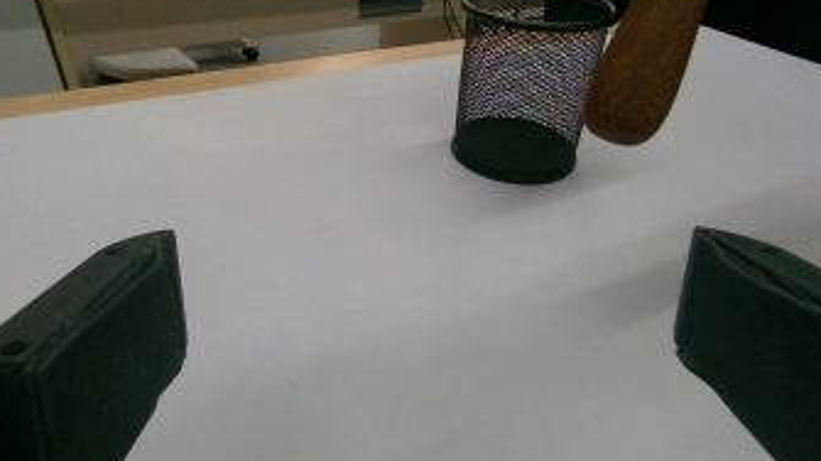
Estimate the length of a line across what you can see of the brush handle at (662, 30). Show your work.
Real span ≈ 2.6 cm
Endpoints: (622, 17), (694, 41)
Span in the image = √((694 − 622)² + (41 − 17)²) = 76 px
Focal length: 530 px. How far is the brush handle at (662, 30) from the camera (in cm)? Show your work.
Distance from the camera = focal length × real span ÷ span in the image = 530 × 2.6 ÷ 76 = 18.1 cm
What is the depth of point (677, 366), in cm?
21.8
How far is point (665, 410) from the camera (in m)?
0.201
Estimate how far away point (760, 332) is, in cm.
7.4
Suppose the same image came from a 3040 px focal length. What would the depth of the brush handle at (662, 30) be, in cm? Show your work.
Distance from the camera = focal length × real span ÷ span in the image = 3040 × 2.6 ÷ 76 = 104.0 cm
